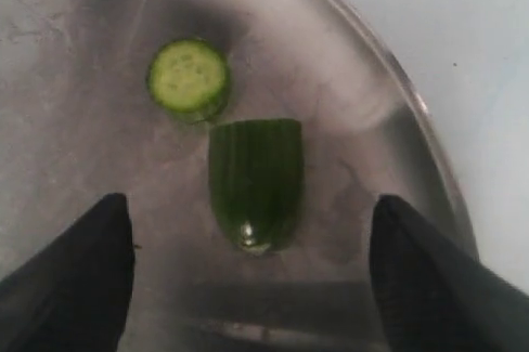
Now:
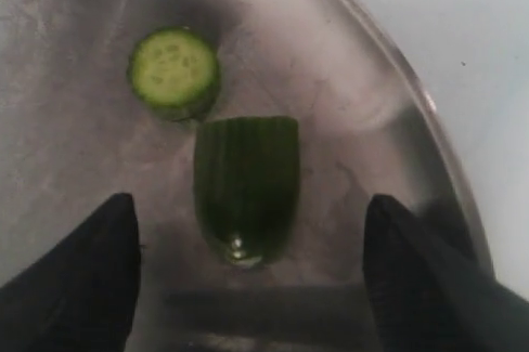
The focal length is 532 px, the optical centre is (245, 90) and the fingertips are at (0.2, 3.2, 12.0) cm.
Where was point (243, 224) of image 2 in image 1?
[253, 215]
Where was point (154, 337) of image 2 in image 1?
[174, 323]
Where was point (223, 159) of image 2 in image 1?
[234, 158]
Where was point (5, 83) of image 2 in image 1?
[38, 92]
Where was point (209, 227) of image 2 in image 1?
[224, 219]
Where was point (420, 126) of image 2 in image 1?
[412, 125]
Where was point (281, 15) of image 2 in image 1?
[285, 25]
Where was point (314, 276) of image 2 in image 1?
[319, 261]
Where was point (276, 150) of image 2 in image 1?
[282, 148]
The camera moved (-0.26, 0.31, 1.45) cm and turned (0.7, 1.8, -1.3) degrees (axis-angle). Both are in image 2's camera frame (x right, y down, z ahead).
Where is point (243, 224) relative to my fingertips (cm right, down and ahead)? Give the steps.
In image 1: (253, 215)
Lens distortion: small
Without the rotation = (253, 215) rotated by (-0.7, -1.8, 1.3) degrees = (233, 222)
Parallax in x = 233 - 243 = -10 px
Pixels from centre = 233 - 245 = -12 px
Depth = (focal length * move right - pixels from centre * move ahead) / parallax = (532 * (-0.26) - (-12) * 1.45) / (-10) = (-138.32 - (-17.4)) / (-10) = -120.92 / (-10) = 12.1 cm
Right of the camera = (x - centre x) * depth / focal length = (243 - 245) * 12.1 / 532 = 0.0 cm
Down from the camera = (y - centre y) * depth / focal length = (224 - 90) * 12.1 / 532 = 3.0 cm
Offset = (right, down, depth) - fingertips = (0.0, 3.0, 12.1) - (0.2, 3.2, 12.0) = (-0.2, -0.2, 0.1) cm
Between the fingers? yes
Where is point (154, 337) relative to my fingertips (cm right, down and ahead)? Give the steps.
In image 1: (174, 323)
Lens distortion: small
Without the rotation = (174, 323) rotated by (-0.7, -1.8, 1.3) degrees = (151, 330)
Parallax in y = 330 - 337 = -7 px, too small to triangulate
Depth by eye ~ 12.3 cm
Right of the camera = (x - centre x) * depth / focal length = (154 - 245) * 12.3 / 532 = -2.1 cm
Down from the camera = (y - centre y) * depth / focal length = (337 - 90) * 12.3 / 532 = 5.7 cm
Offset = (right, down, depth) - fingertips = (-2.1, 5.7, 12.3) - (0.2, 3.2, 12.0) = (-2.3, 2.5, 0.3) cm
Between the fingers? no
